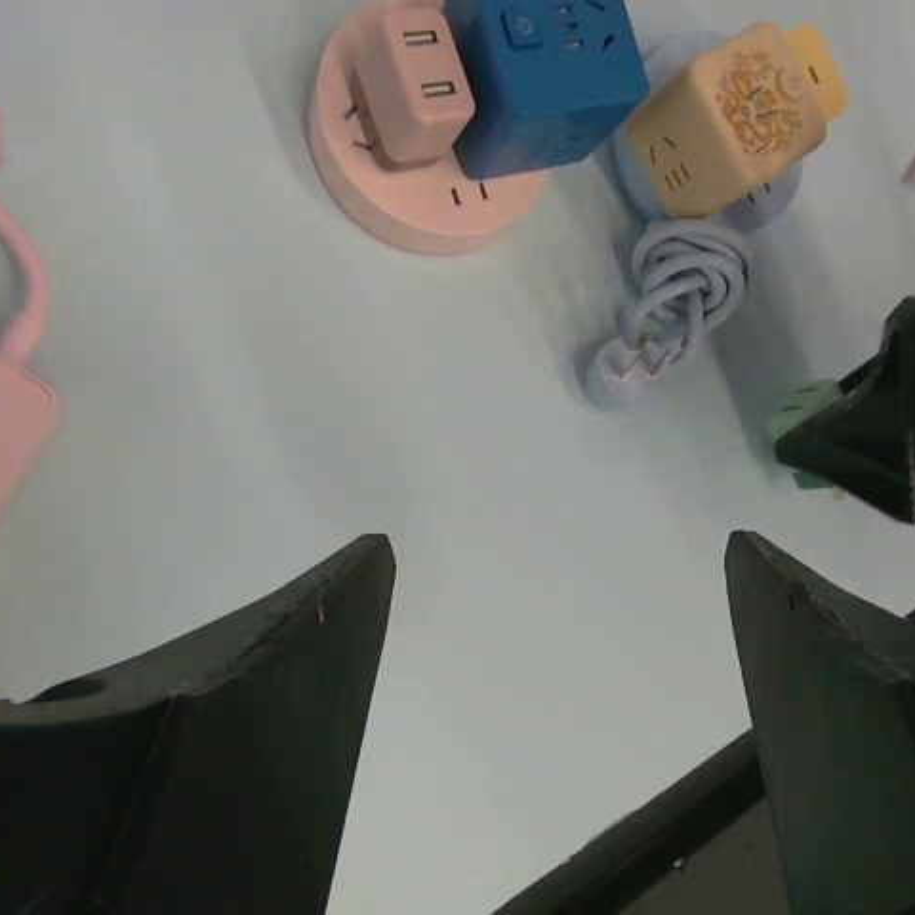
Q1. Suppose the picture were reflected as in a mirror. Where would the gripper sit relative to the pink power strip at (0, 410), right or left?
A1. left

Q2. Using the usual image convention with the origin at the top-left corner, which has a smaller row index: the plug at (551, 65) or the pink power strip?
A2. the plug

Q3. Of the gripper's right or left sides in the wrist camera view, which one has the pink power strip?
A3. left

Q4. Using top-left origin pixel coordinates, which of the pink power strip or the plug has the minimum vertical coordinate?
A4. the plug

